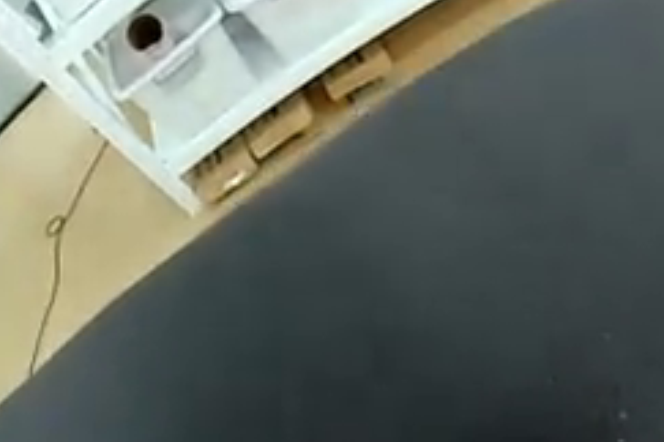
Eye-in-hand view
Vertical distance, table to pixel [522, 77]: 0 mm
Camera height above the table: 118 mm
